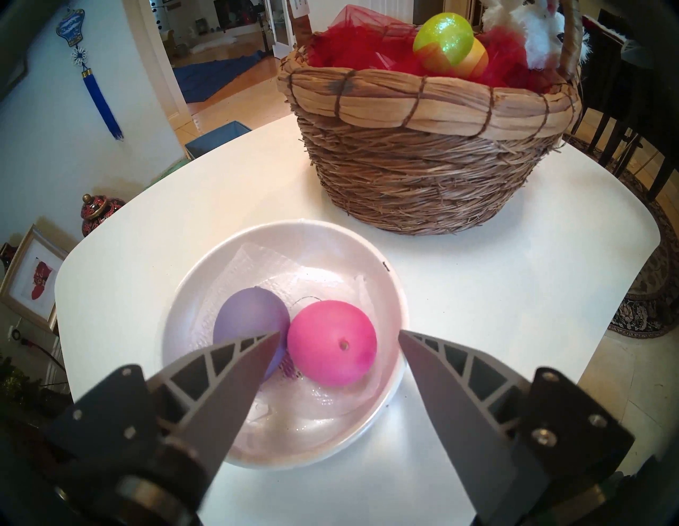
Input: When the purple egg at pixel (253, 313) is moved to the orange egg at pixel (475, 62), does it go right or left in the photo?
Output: Right
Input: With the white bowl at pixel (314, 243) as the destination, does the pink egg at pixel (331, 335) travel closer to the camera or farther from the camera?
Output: Farther
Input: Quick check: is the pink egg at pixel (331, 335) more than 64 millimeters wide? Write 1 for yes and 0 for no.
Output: 0
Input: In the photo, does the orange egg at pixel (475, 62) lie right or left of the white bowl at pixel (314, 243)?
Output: Right
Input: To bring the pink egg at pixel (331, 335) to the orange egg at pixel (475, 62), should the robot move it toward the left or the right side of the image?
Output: Right
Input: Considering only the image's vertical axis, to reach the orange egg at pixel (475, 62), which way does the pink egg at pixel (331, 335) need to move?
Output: Up
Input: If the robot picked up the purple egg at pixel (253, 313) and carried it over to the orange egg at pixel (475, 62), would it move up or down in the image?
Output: Up
